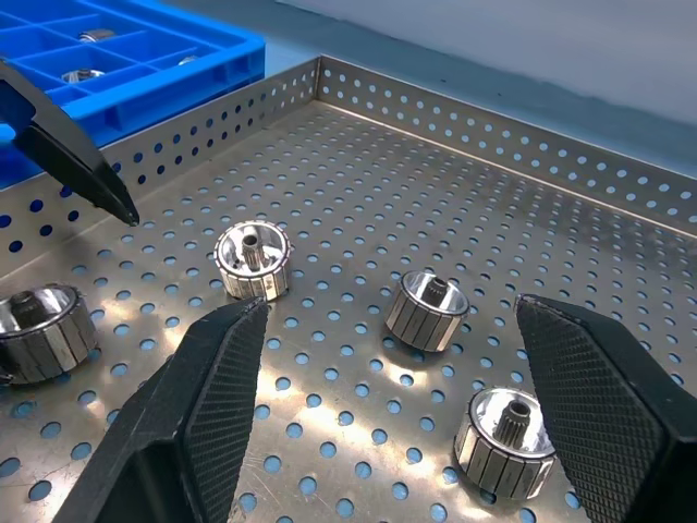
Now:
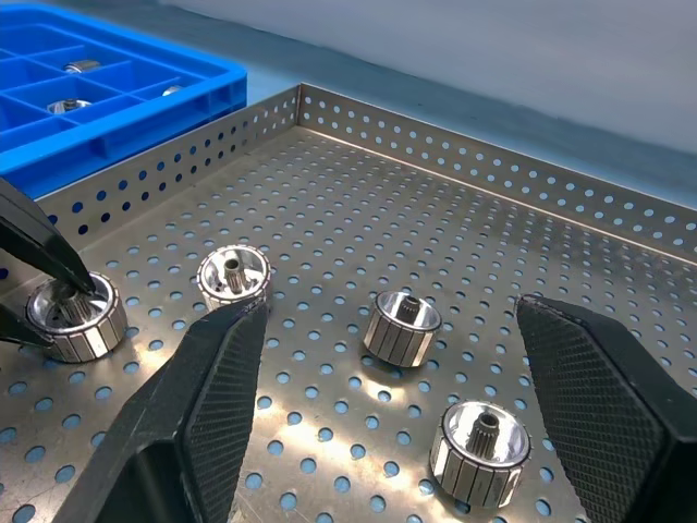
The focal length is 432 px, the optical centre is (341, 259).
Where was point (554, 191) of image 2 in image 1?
[585, 171]
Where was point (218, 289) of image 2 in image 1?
[235, 266]
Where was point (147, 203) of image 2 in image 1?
[163, 176]
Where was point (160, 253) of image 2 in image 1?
[176, 228]
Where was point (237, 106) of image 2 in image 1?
[255, 77]
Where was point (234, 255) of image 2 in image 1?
[253, 231]
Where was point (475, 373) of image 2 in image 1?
[501, 358]
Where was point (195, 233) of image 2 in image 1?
[212, 209]
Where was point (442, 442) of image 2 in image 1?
[469, 430]
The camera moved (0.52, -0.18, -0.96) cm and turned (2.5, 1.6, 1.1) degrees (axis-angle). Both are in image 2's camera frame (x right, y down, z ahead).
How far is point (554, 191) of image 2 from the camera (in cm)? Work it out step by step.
Match in image 1: (585, 171)
Lens distortion: small
Without the rotation = (585, 171) rotated by (-2.5, -1.6, -1.1) degrees = (566, 187)
Disparity in x = 566 - 554 = 12 px
Pixels from centre = 566 - 341 = 225 px
Depth = (focal length · move right - pixels from centre · move ahead) / disparity = (432 · 0.52 - 225 · (-0.96)) / 12 = (224.64 - (-216)) / 12 = 440.64 / 12 = 36.7 cm
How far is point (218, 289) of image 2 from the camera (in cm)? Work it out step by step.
Match in image 1: (235, 266)
Lens distortion: small
Without the rotation = (235, 266) rotated by (-2.5, -1.6, -1.1) degrees = (222, 287)
Disparity in x = 222 - 218 = 4 px, too small to triangulate
Estimated depth ≈ 23.8 cm
